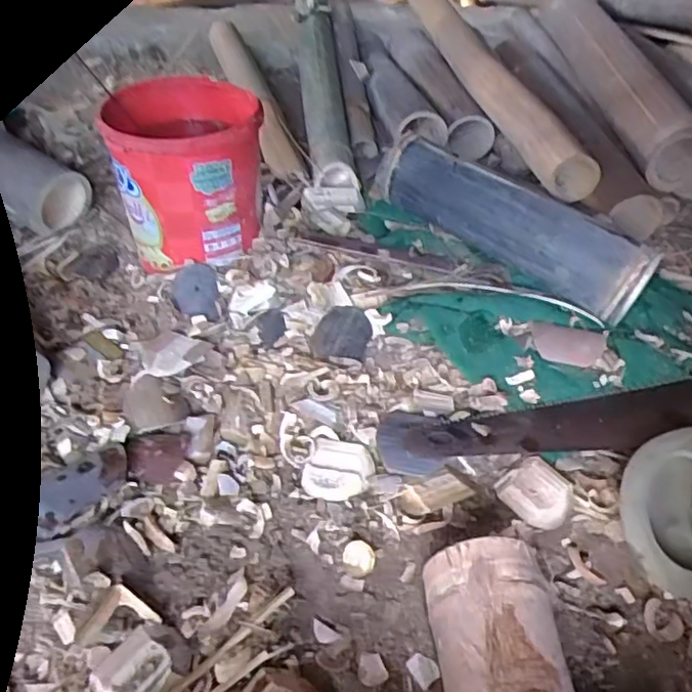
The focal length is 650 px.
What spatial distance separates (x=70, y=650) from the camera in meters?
0.383

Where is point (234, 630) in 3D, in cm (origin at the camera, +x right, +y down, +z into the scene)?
(-6.7, 17.0, 39.0)

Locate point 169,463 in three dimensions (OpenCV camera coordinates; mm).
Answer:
(-127, 85, 469)

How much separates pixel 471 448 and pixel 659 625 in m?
0.160

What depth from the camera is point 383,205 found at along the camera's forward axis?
70.3 cm

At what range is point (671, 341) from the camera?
1.955 feet

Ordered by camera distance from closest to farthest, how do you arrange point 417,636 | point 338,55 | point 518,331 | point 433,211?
point 417,636 → point 518,331 → point 433,211 → point 338,55

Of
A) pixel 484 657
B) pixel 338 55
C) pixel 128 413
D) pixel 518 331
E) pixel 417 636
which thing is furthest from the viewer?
pixel 338 55

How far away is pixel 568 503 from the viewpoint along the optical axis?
45.8cm

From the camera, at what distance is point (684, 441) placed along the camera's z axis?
1.473ft

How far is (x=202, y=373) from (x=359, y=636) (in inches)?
9.71

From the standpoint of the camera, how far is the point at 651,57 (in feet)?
2.861

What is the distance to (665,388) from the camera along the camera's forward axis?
0.541 metres

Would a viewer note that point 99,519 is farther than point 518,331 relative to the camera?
No

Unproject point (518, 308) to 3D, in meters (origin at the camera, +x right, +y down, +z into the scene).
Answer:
(0.156, -0.034, 0.586)

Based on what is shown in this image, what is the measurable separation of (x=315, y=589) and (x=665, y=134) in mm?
576

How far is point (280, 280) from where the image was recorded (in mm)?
602

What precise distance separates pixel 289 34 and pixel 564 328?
2.174 feet

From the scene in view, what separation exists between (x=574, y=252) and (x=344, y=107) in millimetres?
383

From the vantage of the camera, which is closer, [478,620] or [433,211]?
[478,620]

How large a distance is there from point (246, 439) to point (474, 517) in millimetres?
178

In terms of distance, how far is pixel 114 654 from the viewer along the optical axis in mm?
380

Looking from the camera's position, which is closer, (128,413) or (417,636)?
(417,636)
